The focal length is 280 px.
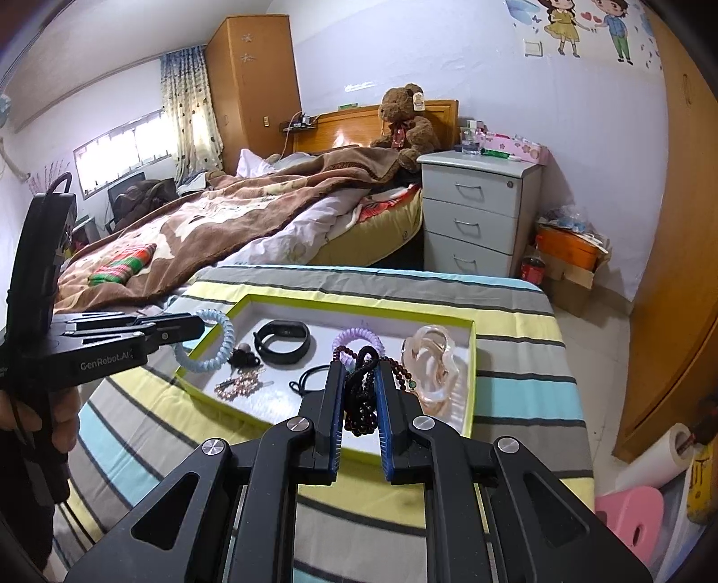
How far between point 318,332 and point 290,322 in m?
0.035

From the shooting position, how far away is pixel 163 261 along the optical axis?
2.295 feet

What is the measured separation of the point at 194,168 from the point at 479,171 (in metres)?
2.578

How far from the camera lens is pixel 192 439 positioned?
8.18 inches

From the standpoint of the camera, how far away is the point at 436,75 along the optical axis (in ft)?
3.447

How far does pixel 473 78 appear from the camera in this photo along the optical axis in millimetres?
930

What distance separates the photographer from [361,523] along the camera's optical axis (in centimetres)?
14.8

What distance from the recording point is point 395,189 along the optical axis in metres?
1.056

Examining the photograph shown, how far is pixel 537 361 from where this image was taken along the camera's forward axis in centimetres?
23.7

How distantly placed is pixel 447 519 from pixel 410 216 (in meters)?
1.069

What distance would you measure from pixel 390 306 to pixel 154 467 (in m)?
0.328

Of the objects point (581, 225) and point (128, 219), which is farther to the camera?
point (128, 219)

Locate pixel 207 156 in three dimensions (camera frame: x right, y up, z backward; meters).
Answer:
(-1.476, 1.434, -2.167)

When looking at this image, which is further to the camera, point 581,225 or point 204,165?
point 204,165

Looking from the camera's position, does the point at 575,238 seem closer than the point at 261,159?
Yes

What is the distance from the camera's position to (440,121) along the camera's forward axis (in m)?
1.099

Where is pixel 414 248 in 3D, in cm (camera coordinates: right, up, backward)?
(25.3, 23.2, -117.7)
